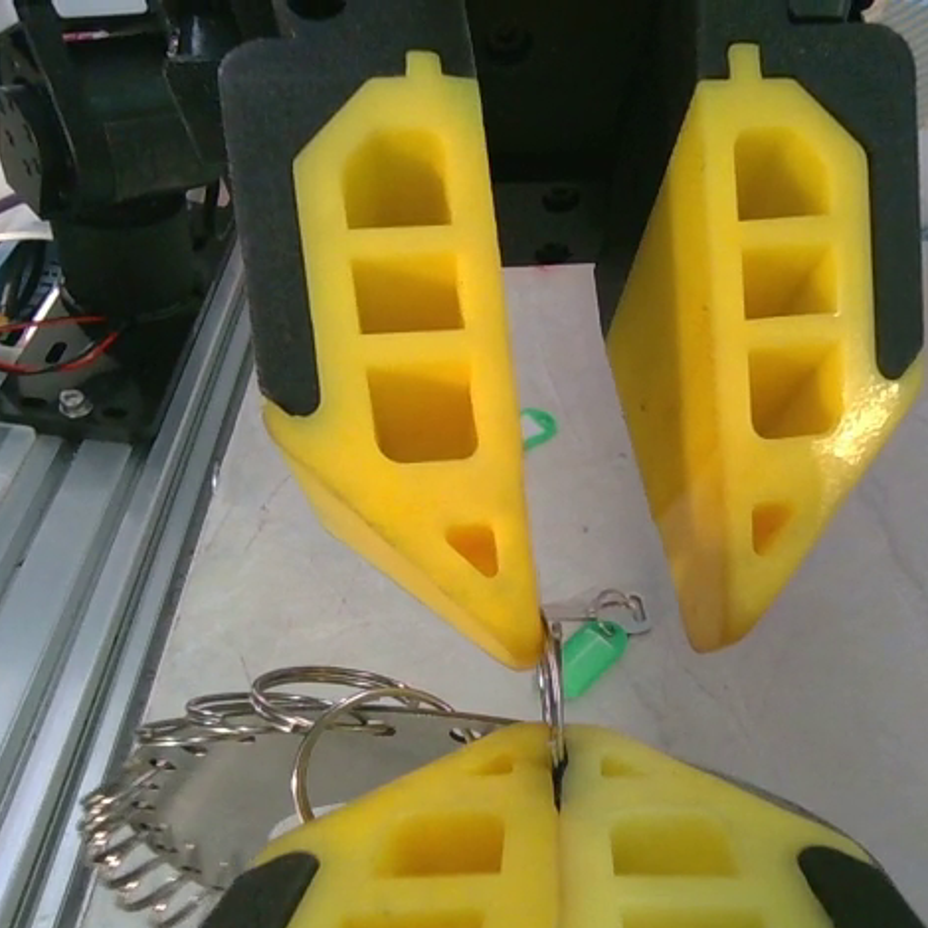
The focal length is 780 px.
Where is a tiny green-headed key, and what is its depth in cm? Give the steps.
Pixel: (592, 653)
Edges: (569, 637), (604, 672)
Apparent size = √((604 − 569)² + (672 − 637)²) = 49 px
Physical size ≈ 2.1 cm
Distance = focal length × physical size ÷ apparent size = 780 × 2.1 ÷ 49 = 33.4 cm
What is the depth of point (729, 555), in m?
0.087
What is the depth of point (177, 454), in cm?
36.3
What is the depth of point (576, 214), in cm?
13.2
